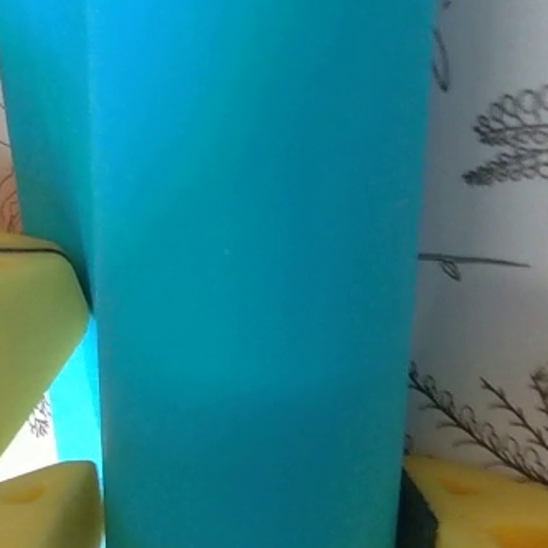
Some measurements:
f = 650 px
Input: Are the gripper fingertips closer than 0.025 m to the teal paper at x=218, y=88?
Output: no
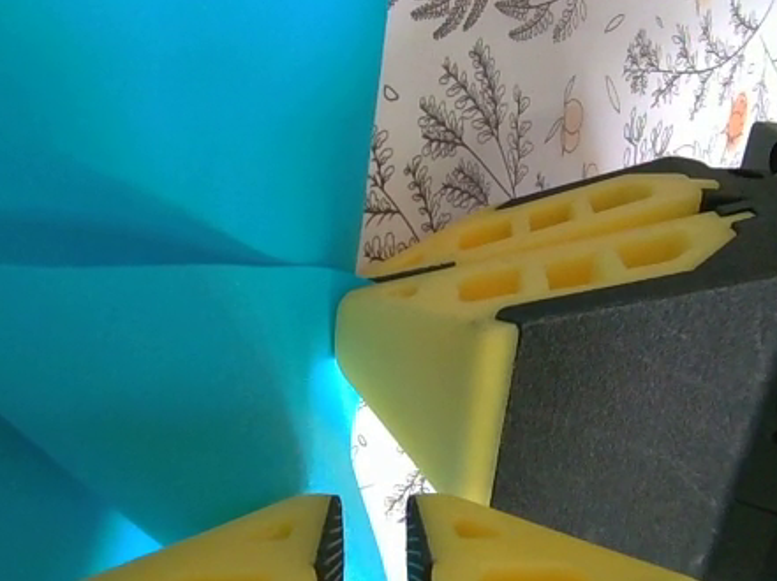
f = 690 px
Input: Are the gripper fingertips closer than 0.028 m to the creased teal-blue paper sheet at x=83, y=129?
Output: no
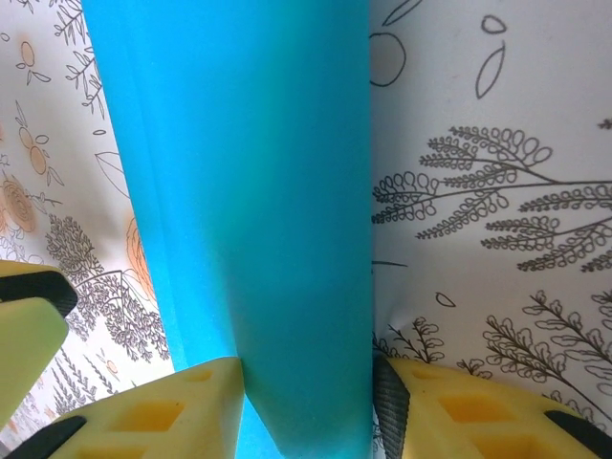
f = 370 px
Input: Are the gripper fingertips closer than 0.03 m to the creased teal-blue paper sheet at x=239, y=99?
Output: no
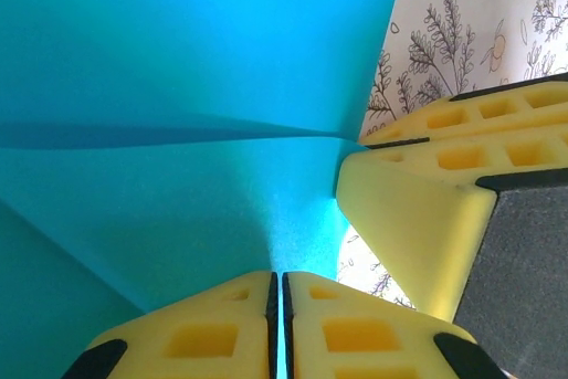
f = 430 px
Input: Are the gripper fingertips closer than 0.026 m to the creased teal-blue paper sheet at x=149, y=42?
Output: no
